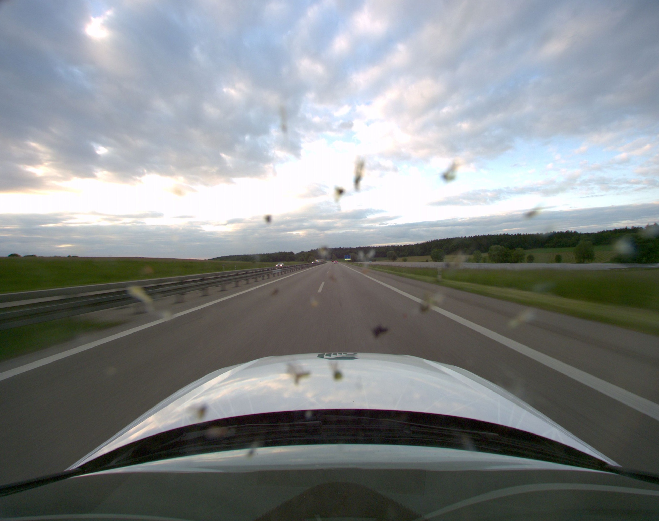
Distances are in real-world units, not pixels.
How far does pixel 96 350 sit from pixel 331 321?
4.62 m

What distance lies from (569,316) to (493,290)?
4437 mm

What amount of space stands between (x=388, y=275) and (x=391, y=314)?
18520mm

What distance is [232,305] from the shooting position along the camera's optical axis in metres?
8.99

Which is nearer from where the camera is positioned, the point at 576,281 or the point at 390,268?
the point at 576,281

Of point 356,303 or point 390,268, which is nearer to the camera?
point 356,303

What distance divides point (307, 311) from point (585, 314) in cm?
734

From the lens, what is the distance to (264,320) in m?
6.55

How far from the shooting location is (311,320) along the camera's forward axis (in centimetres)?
639

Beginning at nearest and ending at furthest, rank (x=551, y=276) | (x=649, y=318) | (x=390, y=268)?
(x=649, y=318), (x=551, y=276), (x=390, y=268)

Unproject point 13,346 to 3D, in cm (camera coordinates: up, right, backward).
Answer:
(-161, -597, -460)

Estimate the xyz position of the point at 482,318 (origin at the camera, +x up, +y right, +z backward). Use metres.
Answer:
(-1.51, 3.79, -6.30)

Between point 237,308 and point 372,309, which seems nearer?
point 372,309

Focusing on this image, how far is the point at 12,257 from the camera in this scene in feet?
90.5

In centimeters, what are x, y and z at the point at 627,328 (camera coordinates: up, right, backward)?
(-146, 628, -528)

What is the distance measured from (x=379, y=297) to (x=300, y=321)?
4.88m

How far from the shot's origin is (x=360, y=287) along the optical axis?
14.3m

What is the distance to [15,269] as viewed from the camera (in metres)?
22.7

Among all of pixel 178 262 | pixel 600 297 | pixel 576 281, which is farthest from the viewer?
pixel 178 262

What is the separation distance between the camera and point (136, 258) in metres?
42.8

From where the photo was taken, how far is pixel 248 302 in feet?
31.0

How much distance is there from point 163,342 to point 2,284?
25.9 meters

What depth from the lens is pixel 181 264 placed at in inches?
1922
